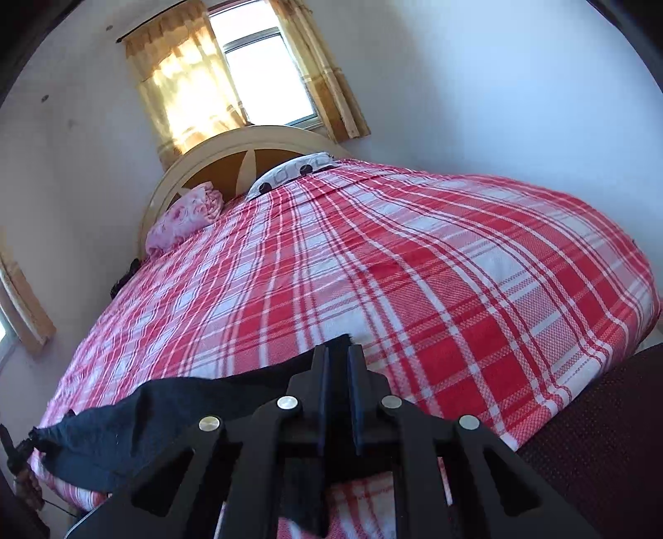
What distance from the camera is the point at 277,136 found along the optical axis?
5.286 feet

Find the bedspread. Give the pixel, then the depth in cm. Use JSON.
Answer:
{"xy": [414, 290], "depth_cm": 23.9}

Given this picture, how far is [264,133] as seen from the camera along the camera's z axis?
1.57m

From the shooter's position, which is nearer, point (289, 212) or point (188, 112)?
point (289, 212)

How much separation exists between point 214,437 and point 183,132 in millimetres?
2143

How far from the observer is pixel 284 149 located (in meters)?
1.67

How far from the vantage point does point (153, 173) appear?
1.51 meters

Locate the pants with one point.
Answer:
(165, 410)

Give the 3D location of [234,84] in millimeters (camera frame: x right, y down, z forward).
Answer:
(-736, -1491, 1335)

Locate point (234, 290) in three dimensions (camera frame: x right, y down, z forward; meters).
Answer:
(-0.185, 0.009, 0.448)

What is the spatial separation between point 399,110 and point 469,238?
79.80 inches

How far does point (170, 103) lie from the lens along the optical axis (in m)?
1.27

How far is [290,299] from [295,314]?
38 millimetres

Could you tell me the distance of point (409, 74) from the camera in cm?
139.5

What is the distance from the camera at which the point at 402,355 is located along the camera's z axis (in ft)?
0.65

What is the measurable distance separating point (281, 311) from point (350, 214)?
14.56 inches

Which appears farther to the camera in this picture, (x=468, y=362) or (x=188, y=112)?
(x=188, y=112)

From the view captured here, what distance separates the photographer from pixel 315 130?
5.588ft

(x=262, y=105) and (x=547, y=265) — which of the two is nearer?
(x=547, y=265)
